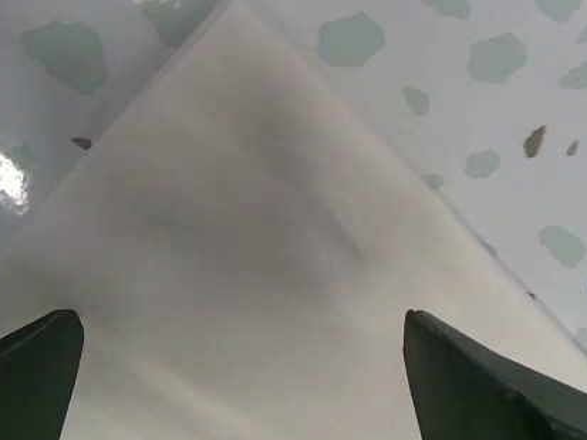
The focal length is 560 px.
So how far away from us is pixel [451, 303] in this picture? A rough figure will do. 188 millimetres
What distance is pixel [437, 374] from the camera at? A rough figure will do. 120 millimetres
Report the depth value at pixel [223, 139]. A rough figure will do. 156 millimetres
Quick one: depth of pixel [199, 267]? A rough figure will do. 166 millimetres
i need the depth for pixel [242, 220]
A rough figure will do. 164 millimetres
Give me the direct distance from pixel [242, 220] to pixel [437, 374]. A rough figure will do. 72 millimetres
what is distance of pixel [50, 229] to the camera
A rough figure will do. 153 millimetres
